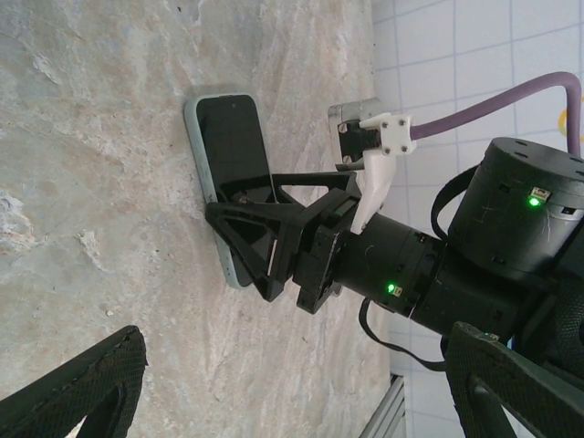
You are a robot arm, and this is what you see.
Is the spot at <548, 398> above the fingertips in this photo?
No.
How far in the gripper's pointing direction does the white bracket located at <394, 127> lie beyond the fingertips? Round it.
5 inches.
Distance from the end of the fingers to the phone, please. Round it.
8 inches.
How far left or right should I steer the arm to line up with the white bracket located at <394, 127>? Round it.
2 inches right.
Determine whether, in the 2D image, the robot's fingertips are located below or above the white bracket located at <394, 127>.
Below.
